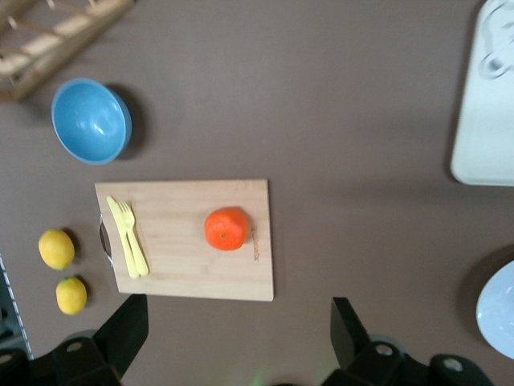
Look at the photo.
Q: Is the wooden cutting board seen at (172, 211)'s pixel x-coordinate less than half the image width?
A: Yes.
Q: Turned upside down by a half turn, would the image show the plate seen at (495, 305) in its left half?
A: Yes.
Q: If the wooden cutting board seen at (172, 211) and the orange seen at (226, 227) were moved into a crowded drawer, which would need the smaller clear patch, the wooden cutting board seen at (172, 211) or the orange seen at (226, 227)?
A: The orange.
